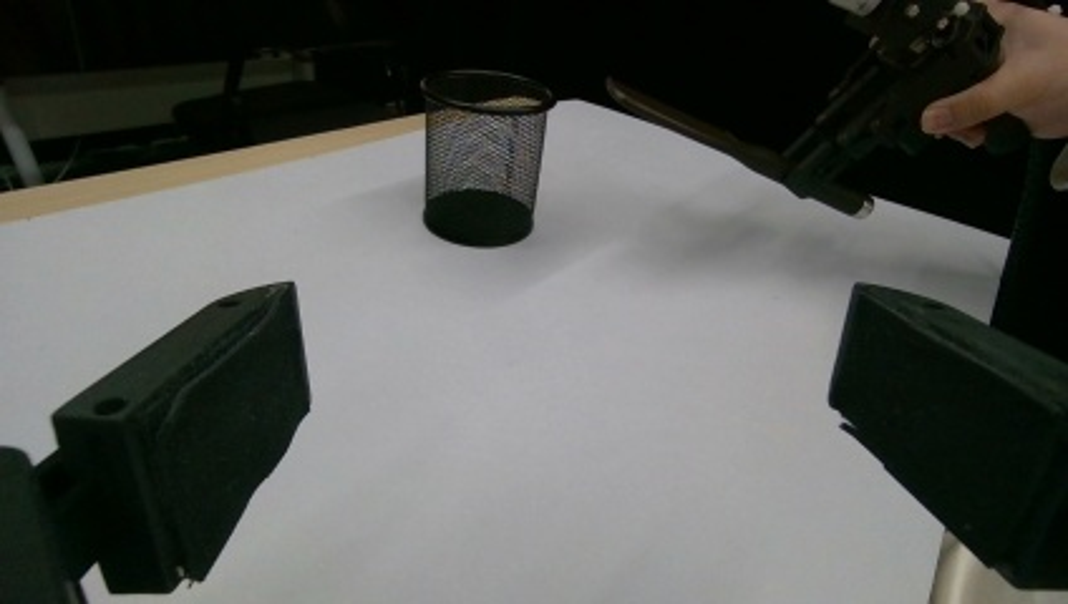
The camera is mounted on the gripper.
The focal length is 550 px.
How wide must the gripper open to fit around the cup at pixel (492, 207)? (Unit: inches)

3.0 in.

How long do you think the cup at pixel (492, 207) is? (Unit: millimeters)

127 mm.

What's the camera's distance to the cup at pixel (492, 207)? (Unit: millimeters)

371 mm.

